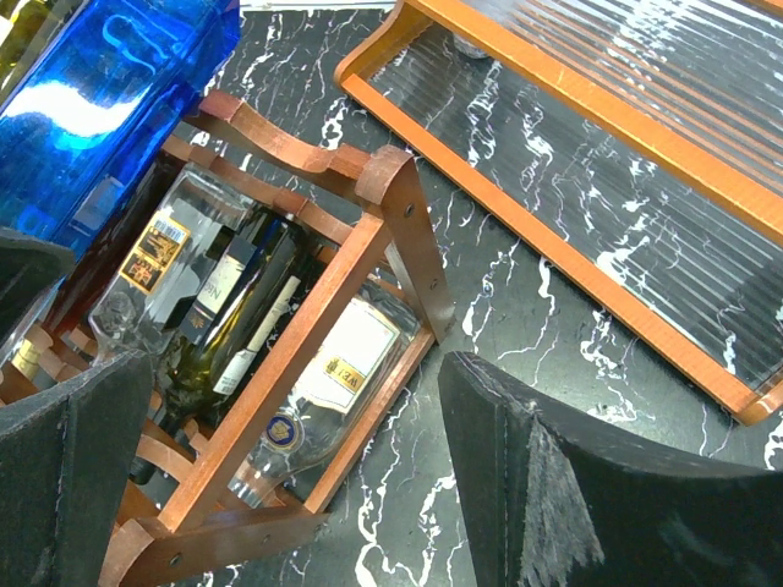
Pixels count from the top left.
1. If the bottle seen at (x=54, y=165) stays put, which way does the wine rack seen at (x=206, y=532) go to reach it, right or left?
Left
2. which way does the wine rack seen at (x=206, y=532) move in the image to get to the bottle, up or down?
Up
